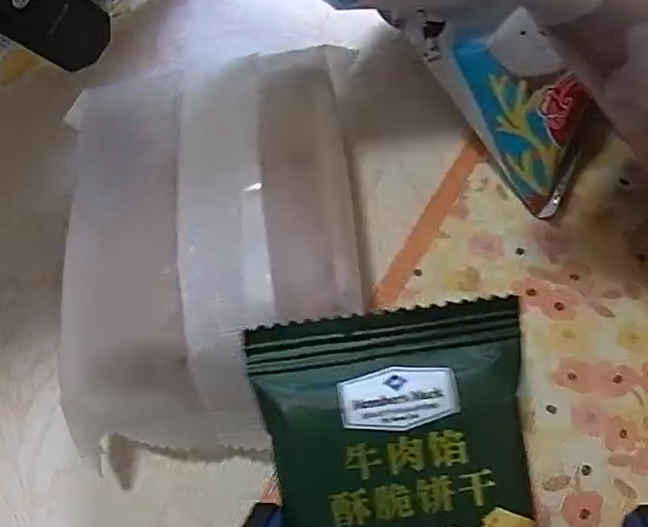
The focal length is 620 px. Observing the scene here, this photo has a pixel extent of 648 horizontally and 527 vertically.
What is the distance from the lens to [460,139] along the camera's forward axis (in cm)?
15.3

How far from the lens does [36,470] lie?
0.146 metres

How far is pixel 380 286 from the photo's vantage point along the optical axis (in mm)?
139

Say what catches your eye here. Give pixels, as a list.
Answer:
- flat white paper bag [211,239]

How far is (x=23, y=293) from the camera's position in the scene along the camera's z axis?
6.80 inches

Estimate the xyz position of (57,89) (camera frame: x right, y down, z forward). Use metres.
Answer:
(-0.101, -0.067, 0.209)

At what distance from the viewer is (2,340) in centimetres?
16.8

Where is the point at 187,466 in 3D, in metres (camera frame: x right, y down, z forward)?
(-0.033, 0.045, 0.134)

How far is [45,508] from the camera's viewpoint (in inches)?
5.53

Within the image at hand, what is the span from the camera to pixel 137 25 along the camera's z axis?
20.6 centimetres

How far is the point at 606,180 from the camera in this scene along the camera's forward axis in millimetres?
136
